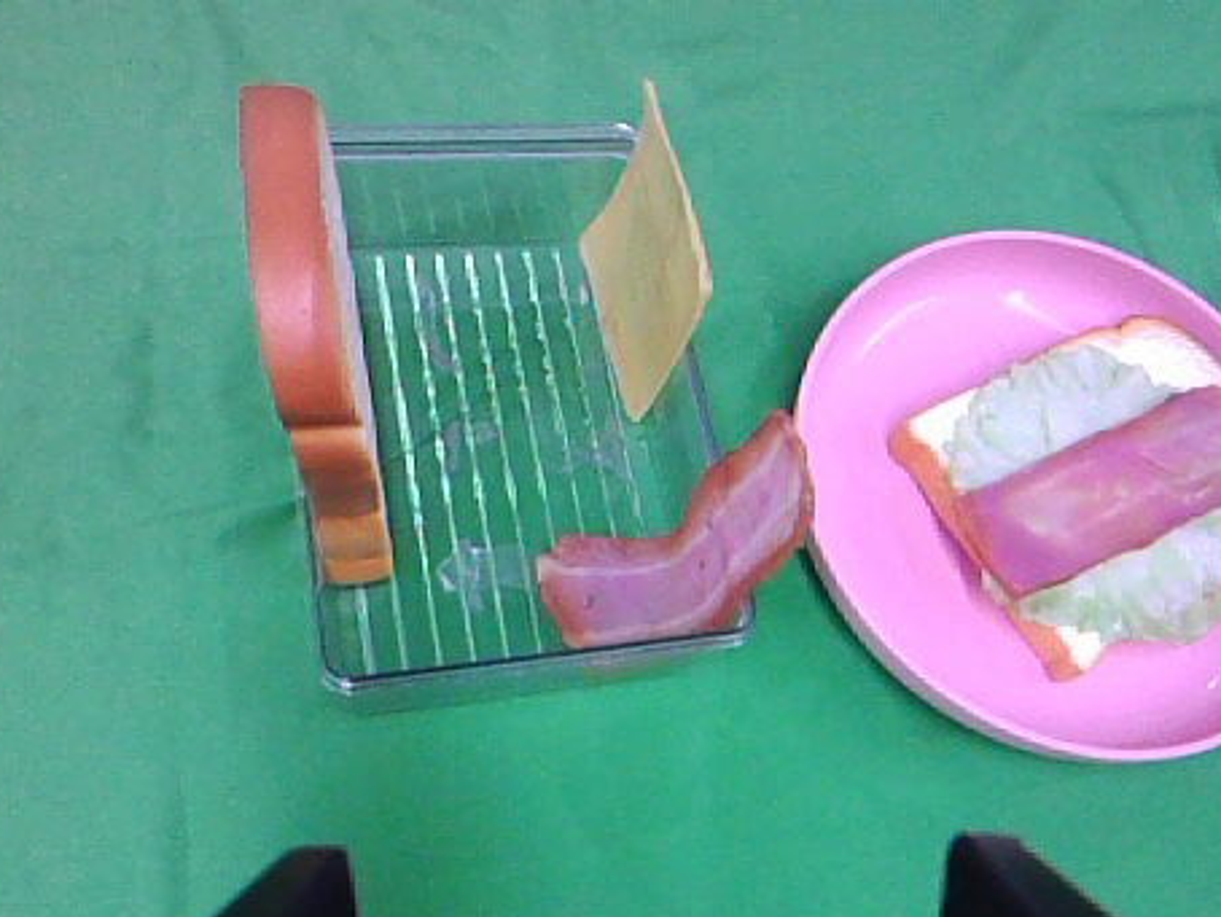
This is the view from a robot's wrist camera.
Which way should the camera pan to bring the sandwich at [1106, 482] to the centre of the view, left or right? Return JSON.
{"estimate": "right"}

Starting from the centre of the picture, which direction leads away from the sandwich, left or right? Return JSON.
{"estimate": "left"}

